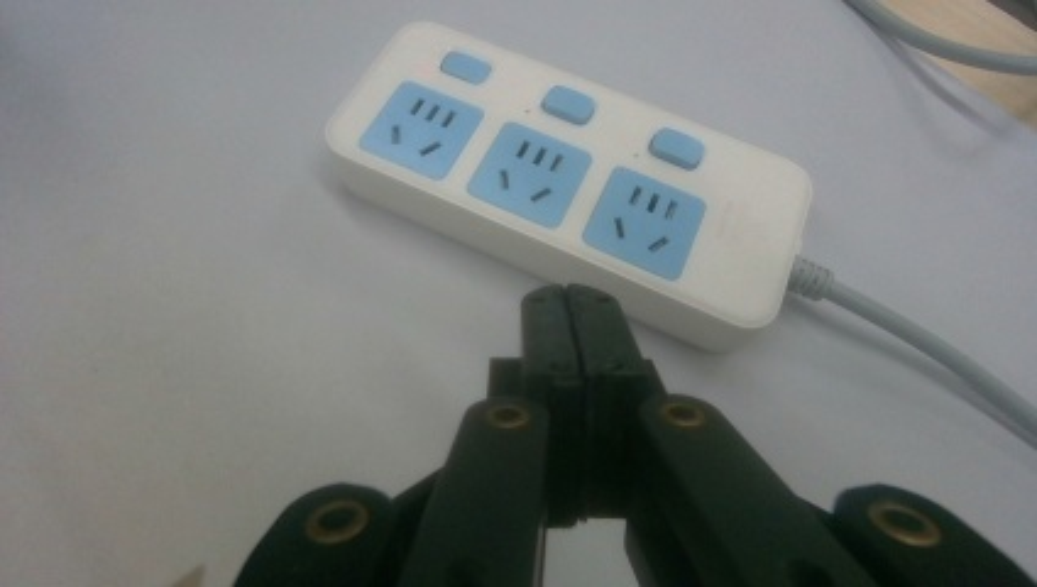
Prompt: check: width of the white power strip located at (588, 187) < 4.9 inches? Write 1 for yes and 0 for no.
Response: 1

